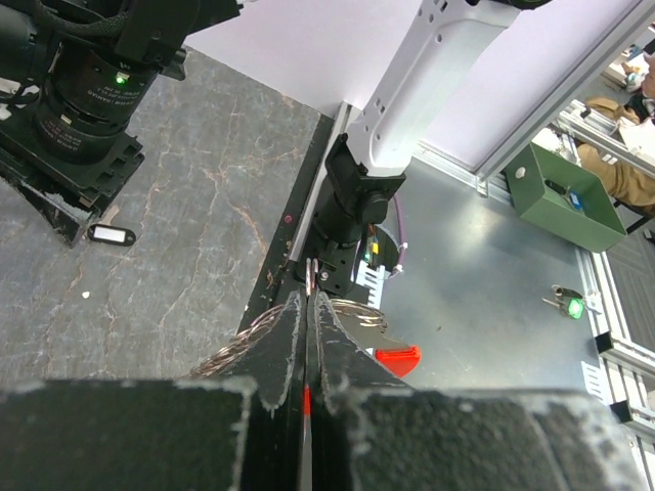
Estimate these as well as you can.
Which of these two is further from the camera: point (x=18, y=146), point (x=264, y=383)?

point (x=18, y=146)

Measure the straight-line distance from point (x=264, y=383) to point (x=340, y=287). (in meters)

0.47

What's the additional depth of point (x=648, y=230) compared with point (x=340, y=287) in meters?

2.41

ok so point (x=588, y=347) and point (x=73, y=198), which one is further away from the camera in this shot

point (x=588, y=347)

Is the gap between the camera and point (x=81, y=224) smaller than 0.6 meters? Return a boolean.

True

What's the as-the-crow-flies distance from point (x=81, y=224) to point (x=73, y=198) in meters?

0.02

